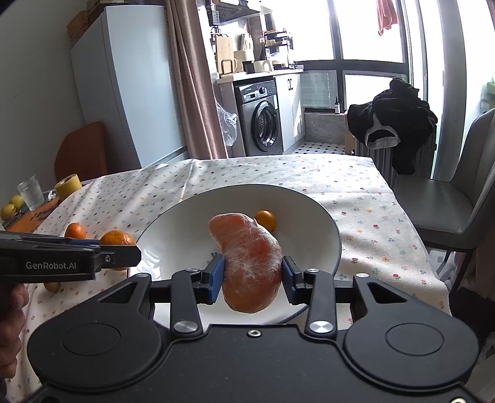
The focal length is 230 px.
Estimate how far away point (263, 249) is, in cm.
13.4
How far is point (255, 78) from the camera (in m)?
1.640
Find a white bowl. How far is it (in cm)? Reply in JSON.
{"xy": [176, 242], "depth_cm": 25.6}
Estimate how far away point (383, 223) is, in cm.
25.0
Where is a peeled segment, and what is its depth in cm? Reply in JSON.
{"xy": [251, 252], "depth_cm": 13.3}
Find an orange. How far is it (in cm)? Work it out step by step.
Pixel: (263, 217)
Endpoints: (257, 212), (275, 226)
Span in the image = sqrt((275 - 257)^2 + (226 - 212)^2) = 23 px
Physical span ≈ 2.6 cm
Depth = focal length * physical span / span in the image = 230 * 2.6 / 23 = 26.0 cm
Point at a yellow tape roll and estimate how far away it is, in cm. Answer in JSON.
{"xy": [69, 185], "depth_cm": 47.1}
